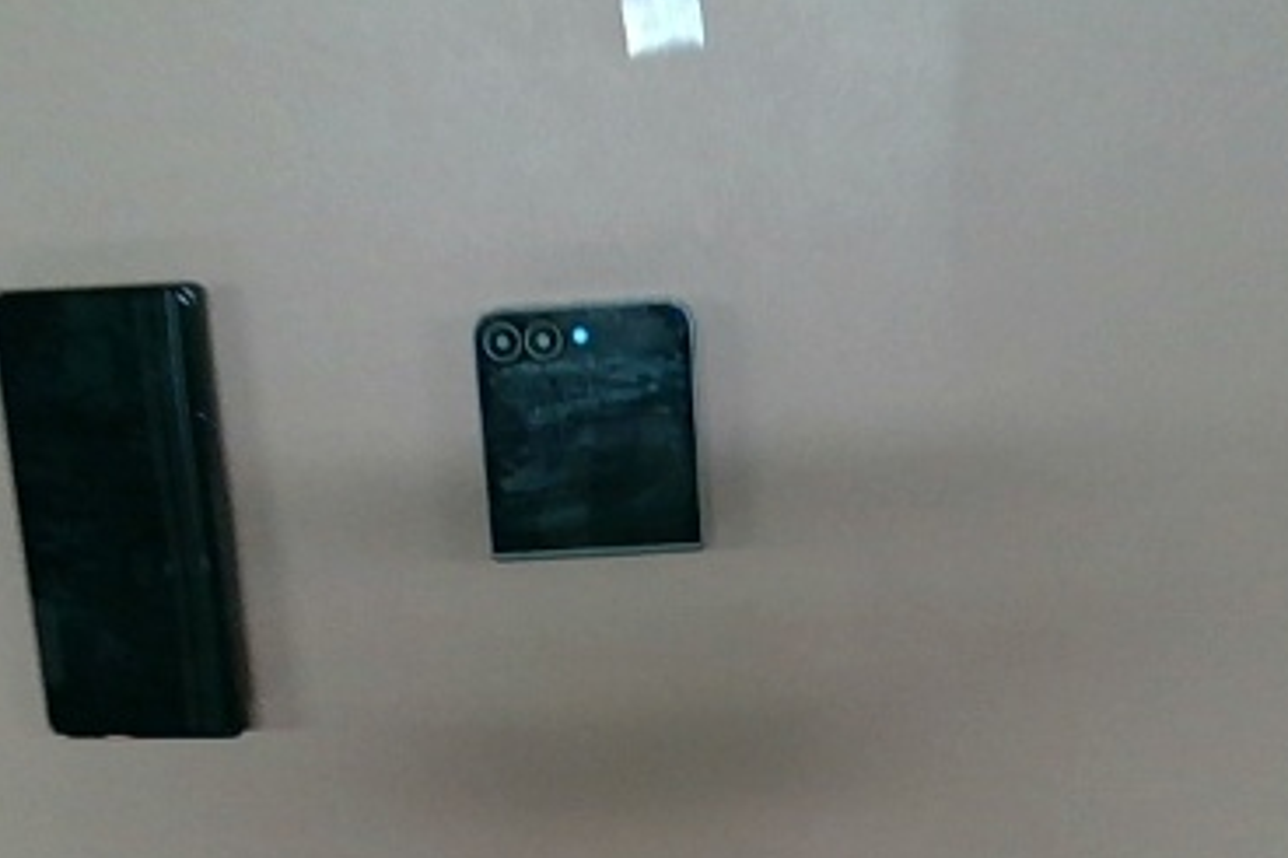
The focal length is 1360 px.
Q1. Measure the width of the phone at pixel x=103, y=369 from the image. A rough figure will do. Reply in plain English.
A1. 3 in, roughly.

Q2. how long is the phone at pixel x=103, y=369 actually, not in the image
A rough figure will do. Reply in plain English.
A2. 6 in, roughly.

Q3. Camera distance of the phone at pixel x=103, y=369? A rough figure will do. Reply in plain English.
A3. It's roughly 18 in from the lens.

